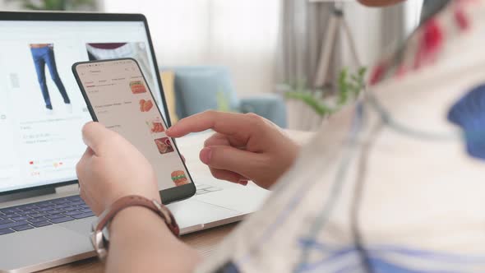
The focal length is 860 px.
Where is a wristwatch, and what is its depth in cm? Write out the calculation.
Position in the image: (120, 205)
Edge pixels: (91, 233), (165, 206)
Size in pixels = √((165 − 91)² + (233 − 206)²) = 79 px
True size ≈ 5.9 cm
Depth = focal length × true size ÷ size in pixels = 860 × 5.9 ÷ 79 = 64.2 cm
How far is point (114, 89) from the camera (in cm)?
81.0
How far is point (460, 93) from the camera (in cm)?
49.4
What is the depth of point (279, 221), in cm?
51.8
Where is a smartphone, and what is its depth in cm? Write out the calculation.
Position in the image: (135, 119)
Edge pixels: (92, 62), (189, 196)
Size in pixels = √((189 − 92)² + (196 − 62)²) = 165 px
True size ≈ 15.9 cm
Depth = focal length × true size ÷ size in pixels = 860 × 15.9 ÷ 165 = 82.9 cm
